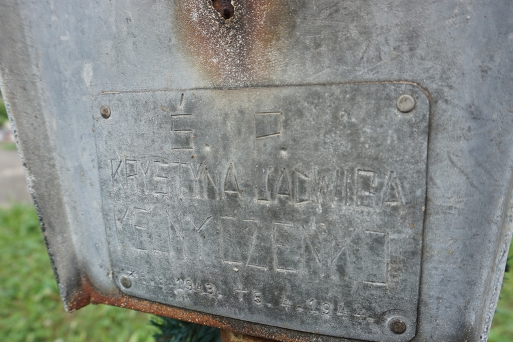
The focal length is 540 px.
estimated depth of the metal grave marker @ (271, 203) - 23.8 centimetres
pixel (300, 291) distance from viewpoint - 24.4 centimetres
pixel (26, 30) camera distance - 26.6 centimetres
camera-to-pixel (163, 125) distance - 25.1 centimetres
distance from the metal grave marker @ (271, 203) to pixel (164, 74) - 7.7 centimetres
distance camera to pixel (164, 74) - 24.5 centimetres
